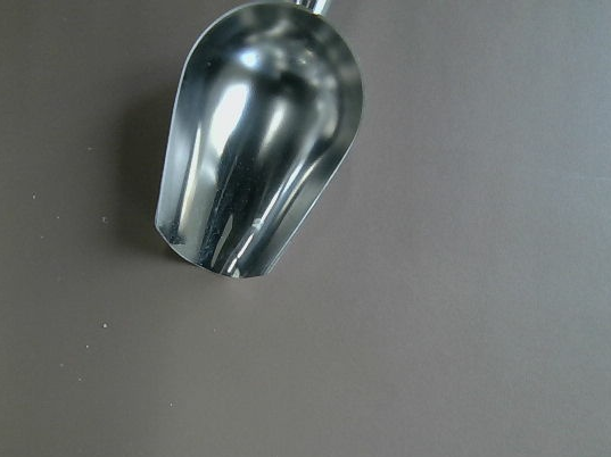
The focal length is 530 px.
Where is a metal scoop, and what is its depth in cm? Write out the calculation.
Position in the image: (266, 113)
Endpoints: (173, 113), (345, 154)
Apparent size = √((345 - 173)² + (154 - 113)²) = 177 px
Actual size ≈ 9.5 cm
Depth = focal length · actual size / apparent size = 530 · 9.5 / 177 = 28.4 cm
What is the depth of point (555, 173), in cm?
32.4
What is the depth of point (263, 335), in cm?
32.0
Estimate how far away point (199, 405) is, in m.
0.319
